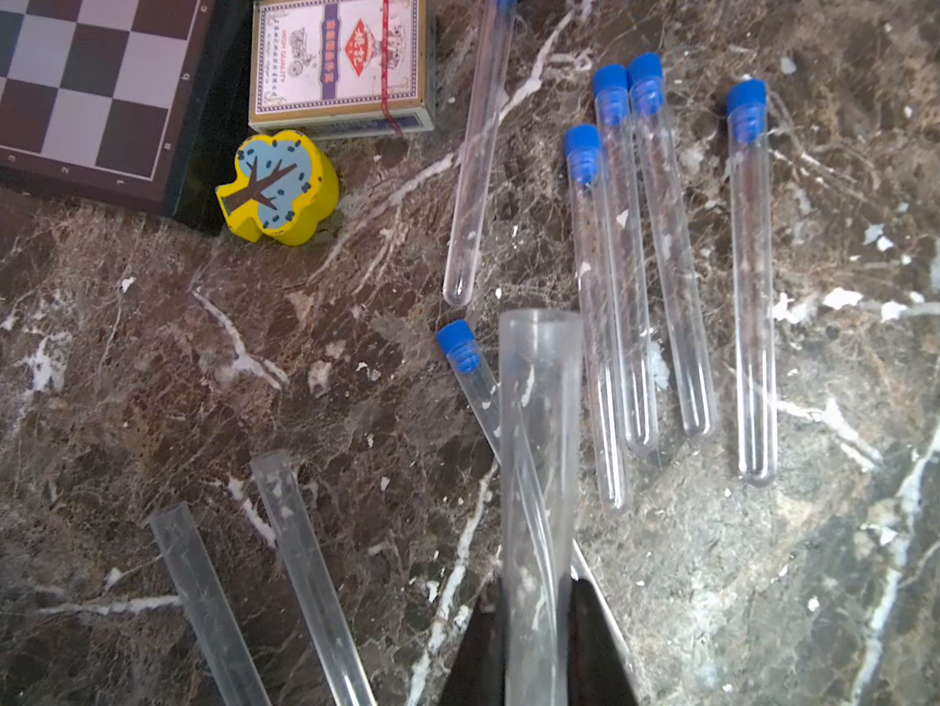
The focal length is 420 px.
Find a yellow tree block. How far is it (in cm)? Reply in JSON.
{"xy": [282, 193], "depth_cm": 20.1}
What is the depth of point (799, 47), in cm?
19.1
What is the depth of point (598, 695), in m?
0.064
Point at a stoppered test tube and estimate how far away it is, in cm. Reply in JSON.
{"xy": [652, 118], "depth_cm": 19.6}
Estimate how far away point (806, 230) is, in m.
0.185
